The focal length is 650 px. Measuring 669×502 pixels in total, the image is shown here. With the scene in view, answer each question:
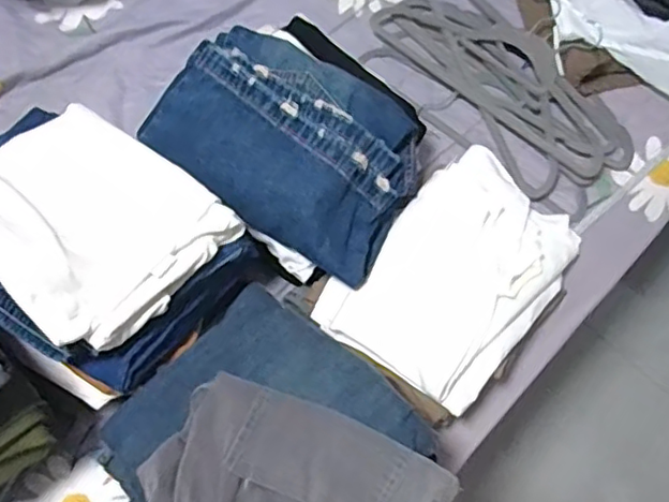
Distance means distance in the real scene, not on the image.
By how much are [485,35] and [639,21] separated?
0.721ft

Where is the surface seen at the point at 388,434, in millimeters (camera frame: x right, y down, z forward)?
(55, 186, 658)

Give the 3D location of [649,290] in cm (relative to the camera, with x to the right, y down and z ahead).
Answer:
(71.6, 8.9, 147.6)

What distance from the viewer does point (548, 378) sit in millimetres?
1337

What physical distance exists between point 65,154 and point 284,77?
28.7cm

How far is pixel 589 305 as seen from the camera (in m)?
0.899

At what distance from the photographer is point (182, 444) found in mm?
605

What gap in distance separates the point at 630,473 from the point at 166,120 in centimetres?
118.8

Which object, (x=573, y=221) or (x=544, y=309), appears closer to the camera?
(x=544, y=309)

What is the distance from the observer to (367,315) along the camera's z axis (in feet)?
2.636

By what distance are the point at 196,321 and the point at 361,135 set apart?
0.300 meters

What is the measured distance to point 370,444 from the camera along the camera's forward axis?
24.85 inches

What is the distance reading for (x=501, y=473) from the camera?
1378 millimetres

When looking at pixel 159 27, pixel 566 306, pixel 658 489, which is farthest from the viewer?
pixel 658 489

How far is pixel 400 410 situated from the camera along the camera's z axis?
2.178ft

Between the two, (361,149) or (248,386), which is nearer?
(248,386)

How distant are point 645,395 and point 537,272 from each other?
2.600 feet

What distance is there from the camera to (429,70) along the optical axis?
1.000 m

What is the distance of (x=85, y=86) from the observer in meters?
0.985

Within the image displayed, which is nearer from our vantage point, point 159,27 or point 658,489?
point 159,27

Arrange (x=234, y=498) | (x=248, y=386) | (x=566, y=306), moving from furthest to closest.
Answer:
(x=566, y=306) → (x=248, y=386) → (x=234, y=498)

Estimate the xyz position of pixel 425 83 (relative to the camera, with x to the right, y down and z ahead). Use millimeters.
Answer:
(138, -256, 991)
